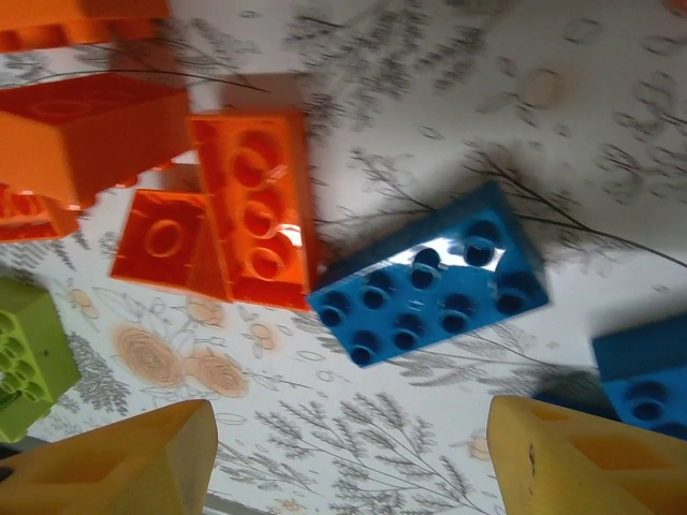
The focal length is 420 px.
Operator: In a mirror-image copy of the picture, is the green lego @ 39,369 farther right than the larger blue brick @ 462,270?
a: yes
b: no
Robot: a
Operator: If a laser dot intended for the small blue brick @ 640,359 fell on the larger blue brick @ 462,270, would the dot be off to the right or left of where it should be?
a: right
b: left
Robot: b
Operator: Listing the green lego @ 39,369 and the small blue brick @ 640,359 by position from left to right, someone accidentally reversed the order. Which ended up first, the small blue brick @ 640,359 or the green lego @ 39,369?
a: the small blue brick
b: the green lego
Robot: a
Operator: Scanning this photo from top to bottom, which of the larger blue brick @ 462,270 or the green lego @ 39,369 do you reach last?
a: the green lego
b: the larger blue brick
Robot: a
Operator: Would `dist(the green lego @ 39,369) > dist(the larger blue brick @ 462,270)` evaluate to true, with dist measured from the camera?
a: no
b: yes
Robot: b
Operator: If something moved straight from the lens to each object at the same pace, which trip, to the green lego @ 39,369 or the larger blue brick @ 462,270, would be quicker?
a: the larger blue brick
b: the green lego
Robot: a
